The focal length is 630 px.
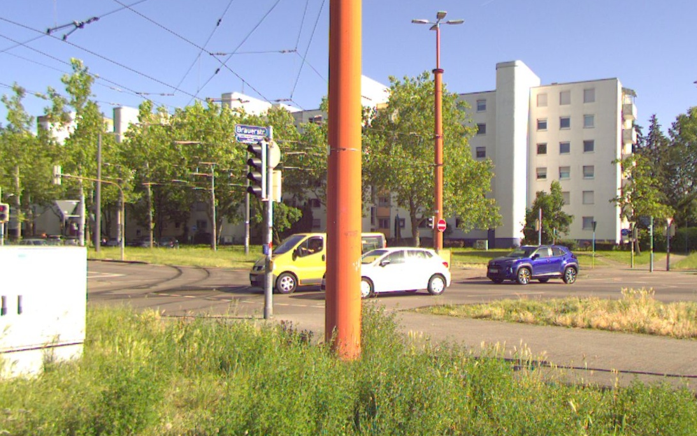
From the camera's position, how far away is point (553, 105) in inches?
2821

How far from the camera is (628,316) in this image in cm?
1120

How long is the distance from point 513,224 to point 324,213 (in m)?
64.8

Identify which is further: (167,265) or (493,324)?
(167,265)

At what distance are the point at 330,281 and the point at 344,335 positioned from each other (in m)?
0.65

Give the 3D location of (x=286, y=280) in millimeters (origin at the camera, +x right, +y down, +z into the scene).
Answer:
(-2050, 2020, 21056)

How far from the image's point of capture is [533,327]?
1069 centimetres

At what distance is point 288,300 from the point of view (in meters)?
16.2

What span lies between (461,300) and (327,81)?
25.8ft

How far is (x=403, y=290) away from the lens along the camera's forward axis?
18.6 meters

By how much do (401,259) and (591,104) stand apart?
58721 mm

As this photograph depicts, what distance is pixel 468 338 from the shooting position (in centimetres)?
941

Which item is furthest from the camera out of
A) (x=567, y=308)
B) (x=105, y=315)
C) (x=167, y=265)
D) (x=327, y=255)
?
(x=167, y=265)

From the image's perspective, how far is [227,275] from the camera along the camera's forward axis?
90.8 feet

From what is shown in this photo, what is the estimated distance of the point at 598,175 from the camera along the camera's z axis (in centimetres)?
6885

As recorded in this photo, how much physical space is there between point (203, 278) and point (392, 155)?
1172 inches

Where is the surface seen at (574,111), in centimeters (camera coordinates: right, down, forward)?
(2582, -1162, 7041)

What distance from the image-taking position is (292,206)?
76.1 m

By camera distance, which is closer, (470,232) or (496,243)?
(496,243)

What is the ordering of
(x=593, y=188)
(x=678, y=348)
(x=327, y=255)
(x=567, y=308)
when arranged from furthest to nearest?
(x=593, y=188)
(x=567, y=308)
(x=678, y=348)
(x=327, y=255)

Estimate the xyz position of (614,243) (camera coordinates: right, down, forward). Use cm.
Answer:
(2742, 253, 6333)

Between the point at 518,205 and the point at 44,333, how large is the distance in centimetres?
6746

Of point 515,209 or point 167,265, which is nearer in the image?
point 167,265
